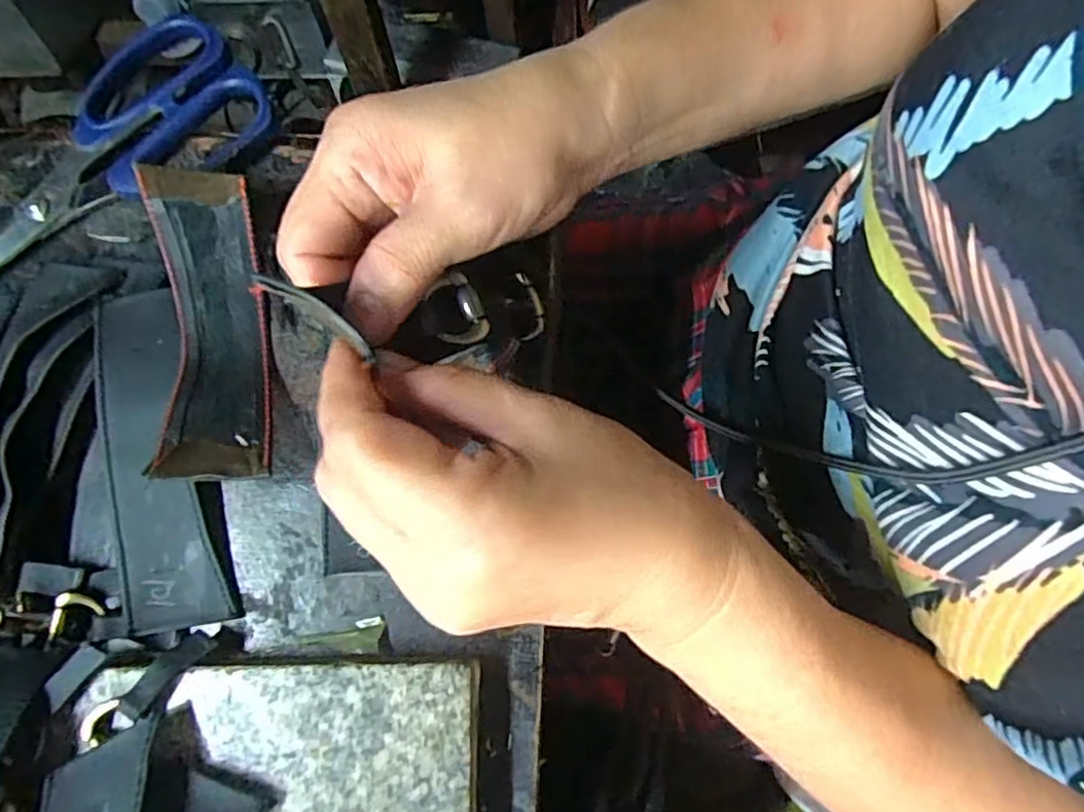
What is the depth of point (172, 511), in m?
0.257
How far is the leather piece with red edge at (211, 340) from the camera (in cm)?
26.0
